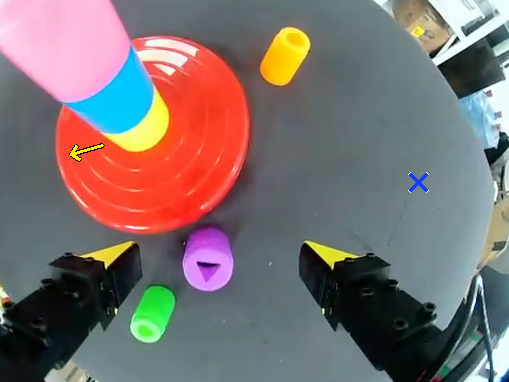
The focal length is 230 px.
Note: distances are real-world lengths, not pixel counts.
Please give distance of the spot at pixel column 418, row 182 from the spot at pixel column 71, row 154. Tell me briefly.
Approximately 36.5 centimetres.
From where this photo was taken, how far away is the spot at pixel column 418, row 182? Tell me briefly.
About 22.8 centimetres.
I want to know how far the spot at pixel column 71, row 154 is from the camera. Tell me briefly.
It's about 13.4 centimetres away.
